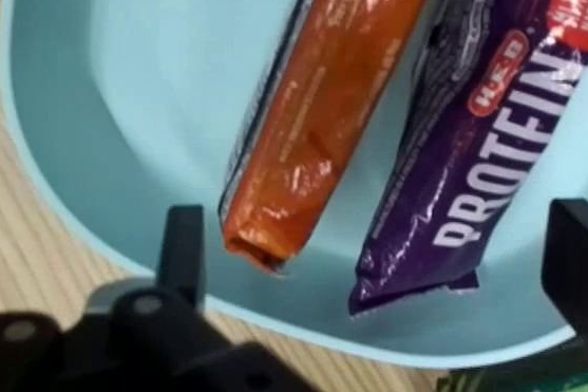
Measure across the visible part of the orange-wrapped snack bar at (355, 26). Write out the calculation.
True size ≈ 2.7 cm
Edge pixels: (298, 2), (404, 48)
Size in pixels = √((404 − 298)² + (48 − 2)²) = 116 px
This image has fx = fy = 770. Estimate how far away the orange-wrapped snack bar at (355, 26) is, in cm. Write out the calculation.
Depth = focal length × true size ÷ size in pixels = 770 × 2.7 ÷ 116 = 17.9 cm
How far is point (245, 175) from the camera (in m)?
0.193
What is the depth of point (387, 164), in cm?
23.0
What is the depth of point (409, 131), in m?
0.203
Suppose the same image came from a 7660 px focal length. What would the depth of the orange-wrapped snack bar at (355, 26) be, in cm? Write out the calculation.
Depth = focal length × true size ÷ size in pixels = 7660 × 2.7 ÷ 116 = 178.3 cm
